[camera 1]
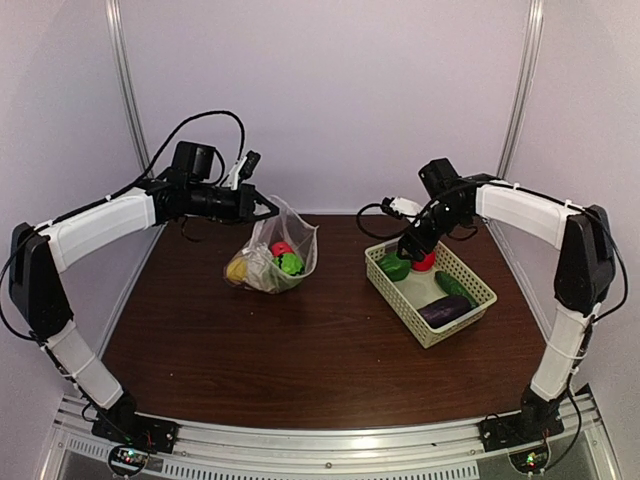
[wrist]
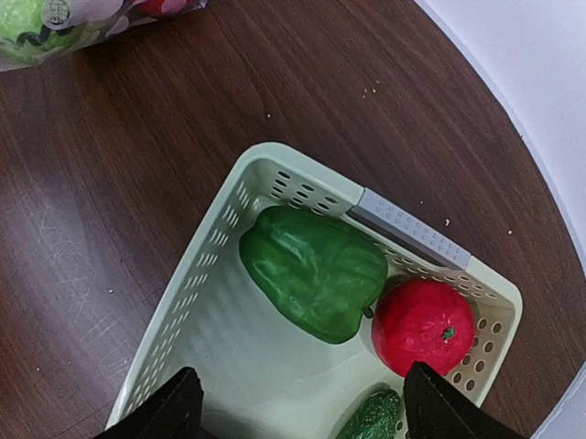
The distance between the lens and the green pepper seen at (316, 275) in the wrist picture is 168 mm.
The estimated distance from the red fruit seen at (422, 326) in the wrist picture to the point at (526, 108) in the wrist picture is 301 mm.
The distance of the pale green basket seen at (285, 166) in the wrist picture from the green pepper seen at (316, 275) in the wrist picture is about 61 mm.
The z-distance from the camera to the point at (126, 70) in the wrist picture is 232 mm.
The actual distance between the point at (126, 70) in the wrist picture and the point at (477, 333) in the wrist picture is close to 366 mm.
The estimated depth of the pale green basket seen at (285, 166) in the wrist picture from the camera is 158 mm.
